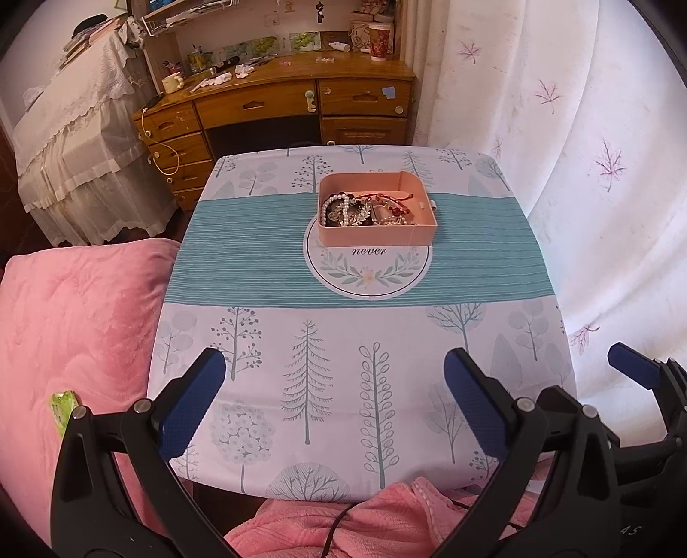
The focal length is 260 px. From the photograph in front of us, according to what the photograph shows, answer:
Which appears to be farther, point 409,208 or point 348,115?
point 348,115

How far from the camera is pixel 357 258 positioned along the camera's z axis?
40.4cm

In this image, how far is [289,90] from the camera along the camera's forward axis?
787mm

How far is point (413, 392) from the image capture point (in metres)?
0.296

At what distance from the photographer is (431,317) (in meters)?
0.348

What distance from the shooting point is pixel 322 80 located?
75.6 cm

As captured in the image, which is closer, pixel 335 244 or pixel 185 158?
pixel 335 244

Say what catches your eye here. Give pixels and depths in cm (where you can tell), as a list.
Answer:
- wooden desk [275, 107]: 84.7 cm
- table [266, 344]: 33.8 cm
- pink open box [378, 234]: 39.0 cm
- white curtain [601, 172]
- pink quilt [77, 326]

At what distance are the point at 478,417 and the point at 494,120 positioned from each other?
2.339ft

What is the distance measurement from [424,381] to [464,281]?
0.168m

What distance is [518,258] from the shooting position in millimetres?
392

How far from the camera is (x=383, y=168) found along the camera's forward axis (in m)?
0.519

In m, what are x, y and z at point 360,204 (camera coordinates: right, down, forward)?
(0.040, -0.110, 0.439)

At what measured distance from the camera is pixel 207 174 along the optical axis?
3.570 ft

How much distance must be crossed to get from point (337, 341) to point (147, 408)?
0.945ft

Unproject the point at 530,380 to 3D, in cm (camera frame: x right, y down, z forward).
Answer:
(28.4, 16.3, 28.2)

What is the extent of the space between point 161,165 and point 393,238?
1217 millimetres
